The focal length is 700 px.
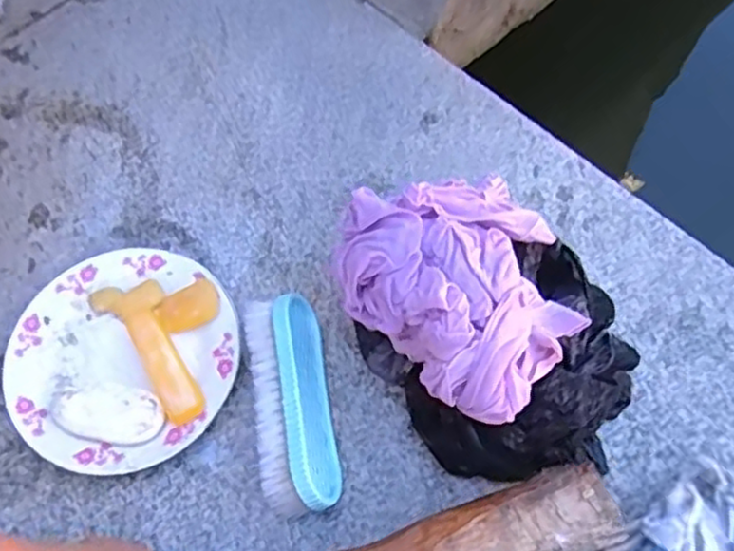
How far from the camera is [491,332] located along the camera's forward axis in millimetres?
416

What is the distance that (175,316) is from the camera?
0.538 meters

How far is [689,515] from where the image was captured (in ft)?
1.436

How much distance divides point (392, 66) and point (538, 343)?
34.4 centimetres

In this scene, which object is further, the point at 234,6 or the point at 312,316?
the point at 234,6

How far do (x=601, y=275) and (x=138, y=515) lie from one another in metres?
0.397

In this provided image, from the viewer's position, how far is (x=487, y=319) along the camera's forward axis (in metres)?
0.416

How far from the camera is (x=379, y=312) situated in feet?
1.510

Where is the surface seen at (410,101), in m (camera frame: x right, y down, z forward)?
(0.040, -0.161, 0.647)

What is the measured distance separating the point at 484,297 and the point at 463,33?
1.377 ft

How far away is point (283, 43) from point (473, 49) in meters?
0.224

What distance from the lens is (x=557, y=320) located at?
1.482 feet

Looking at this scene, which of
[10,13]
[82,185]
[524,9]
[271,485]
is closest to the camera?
[271,485]

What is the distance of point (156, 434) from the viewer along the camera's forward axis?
49.7 cm

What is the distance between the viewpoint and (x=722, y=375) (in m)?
0.527

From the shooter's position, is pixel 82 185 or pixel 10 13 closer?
pixel 82 185

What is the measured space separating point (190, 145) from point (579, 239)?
0.351 m

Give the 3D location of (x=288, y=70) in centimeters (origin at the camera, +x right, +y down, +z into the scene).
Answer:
(-7.6, -19.6, 66.9)

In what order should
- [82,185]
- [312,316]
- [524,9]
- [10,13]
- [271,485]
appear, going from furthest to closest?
[524,9]
[10,13]
[82,185]
[312,316]
[271,485]

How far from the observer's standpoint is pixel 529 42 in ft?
3.873

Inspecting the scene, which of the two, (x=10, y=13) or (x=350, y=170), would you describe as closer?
(x=350, y=170)

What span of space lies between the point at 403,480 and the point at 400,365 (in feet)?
0.269

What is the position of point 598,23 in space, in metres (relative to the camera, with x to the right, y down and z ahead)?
(0.402, -0.438, 1.219)
